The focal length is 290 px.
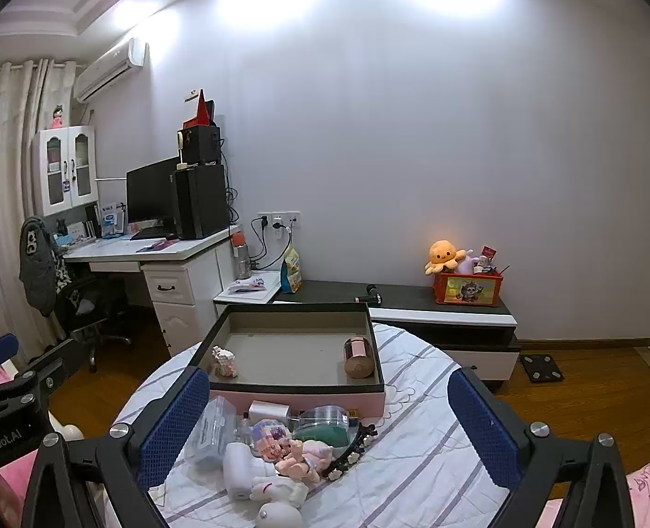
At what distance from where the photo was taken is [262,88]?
53.26 inches

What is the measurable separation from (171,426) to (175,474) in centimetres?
28.5

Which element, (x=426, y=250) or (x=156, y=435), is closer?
(x=156, y=435)

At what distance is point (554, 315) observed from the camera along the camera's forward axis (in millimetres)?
1342

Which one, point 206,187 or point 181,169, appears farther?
point 206,187

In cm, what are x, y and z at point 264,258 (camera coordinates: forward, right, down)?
(164.5, -35.5, -3.2)

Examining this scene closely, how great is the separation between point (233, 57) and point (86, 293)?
172.2 cm

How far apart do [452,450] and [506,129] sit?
1.502m

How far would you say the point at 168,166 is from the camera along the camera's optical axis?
1.434m

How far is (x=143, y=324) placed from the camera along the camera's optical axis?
1.911 m

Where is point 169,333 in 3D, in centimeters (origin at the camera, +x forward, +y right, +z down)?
(131.3, -82.0, 35.2)

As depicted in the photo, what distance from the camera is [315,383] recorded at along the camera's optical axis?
15.90 inches

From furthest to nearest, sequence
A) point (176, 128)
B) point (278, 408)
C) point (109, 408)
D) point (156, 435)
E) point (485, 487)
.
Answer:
point (176, 128) → point (109, 408) → point (278, 408) → point (485, 487) → point (156, 435)

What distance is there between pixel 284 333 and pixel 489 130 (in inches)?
54.64

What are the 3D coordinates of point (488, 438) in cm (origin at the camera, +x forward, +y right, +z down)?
(6.6, 5.1, 5.3)

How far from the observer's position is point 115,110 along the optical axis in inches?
61.80

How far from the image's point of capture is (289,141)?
142.1cm

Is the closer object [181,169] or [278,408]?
[278,408]

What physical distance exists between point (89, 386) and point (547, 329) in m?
2.902

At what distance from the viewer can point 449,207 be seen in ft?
4.426

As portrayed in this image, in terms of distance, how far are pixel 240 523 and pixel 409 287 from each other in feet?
4.621

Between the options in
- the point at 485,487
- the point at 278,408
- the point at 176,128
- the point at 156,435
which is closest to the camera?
the point at 156,435

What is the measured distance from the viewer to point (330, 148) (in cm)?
139.0
